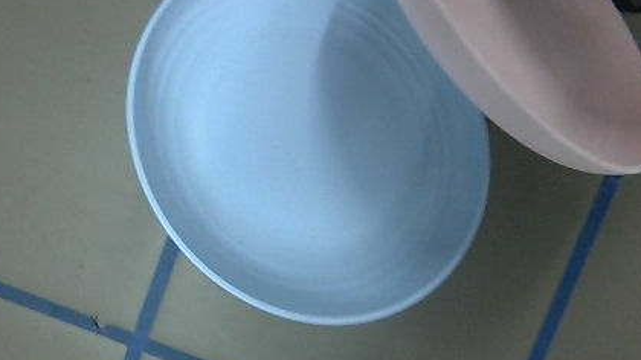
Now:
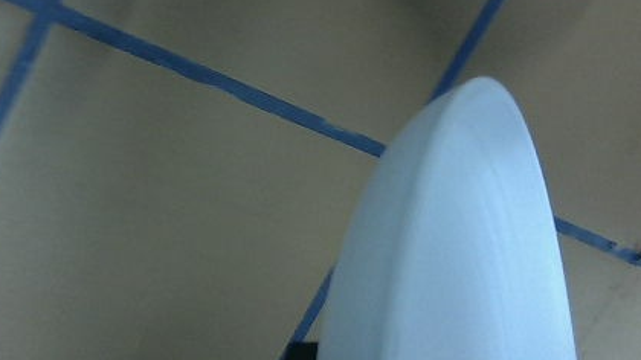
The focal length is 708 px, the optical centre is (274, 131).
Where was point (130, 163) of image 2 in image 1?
out of view
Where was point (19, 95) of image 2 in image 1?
[607, 209]
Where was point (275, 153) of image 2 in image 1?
out of view
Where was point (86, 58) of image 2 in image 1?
out of view
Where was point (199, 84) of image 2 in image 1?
out of view
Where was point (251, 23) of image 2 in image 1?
out of view
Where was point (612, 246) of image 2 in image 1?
out of view
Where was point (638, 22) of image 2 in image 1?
out of view
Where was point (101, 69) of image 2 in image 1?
out of view
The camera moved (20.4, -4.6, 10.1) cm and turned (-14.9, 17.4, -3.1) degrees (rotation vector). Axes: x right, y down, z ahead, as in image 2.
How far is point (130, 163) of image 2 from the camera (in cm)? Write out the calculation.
Same point in image 1: out of view, so can't triangulate
Depth ≈ 41.4 cm
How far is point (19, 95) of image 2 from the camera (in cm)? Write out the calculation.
Same point in image 1: (607, 209)
Lens distortion: small
Without the rotation = (607, 209) rotated by (14.9, -17.4, 3.1) degrees = (371, 35)
Disparity in x = 371 - 19 = 352 px
Pixels from centre = 371 - 274 = 97 px
Depth = (focal length * move right - pixels from centre * move ahead) / disparity = (708 * 20.4 - 97 * 10.1) / 352 = (14443.2 - 979.7) / 352 = 13463.5 / 352 = 38.2 cm
